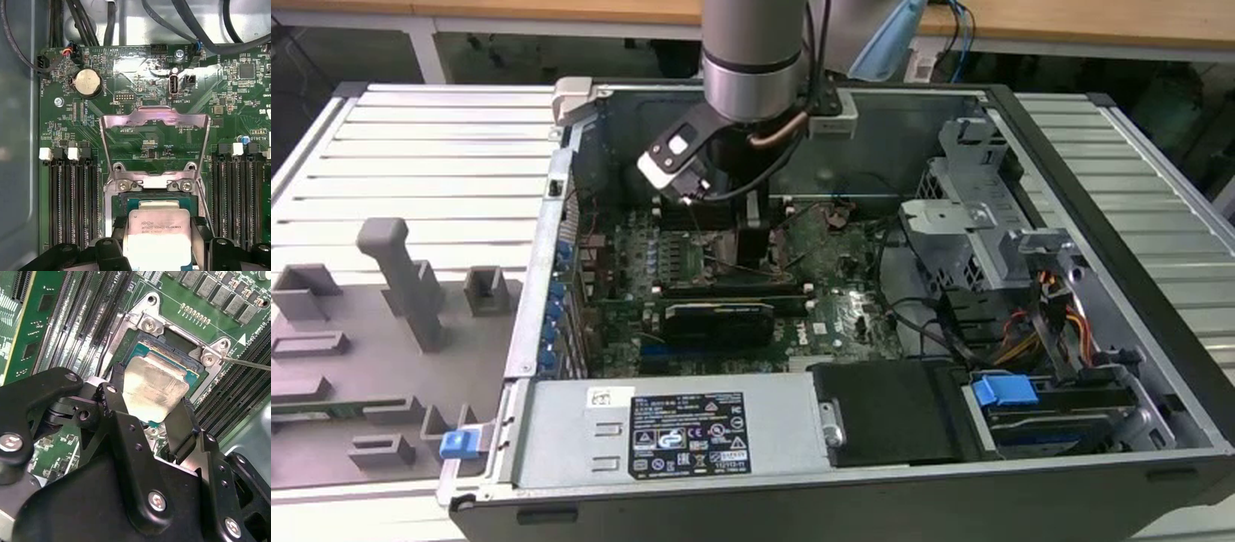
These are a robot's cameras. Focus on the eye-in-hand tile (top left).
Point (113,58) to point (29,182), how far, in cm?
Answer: About 11.4 centimeters.
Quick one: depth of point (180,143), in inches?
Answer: About 6.7 inches.
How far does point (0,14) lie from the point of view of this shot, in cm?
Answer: About 14.0 centimeters.
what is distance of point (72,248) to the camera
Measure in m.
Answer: About 0.105 meters.
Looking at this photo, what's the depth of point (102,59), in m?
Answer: About 0.178 meters.
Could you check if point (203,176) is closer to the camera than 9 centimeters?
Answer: No.
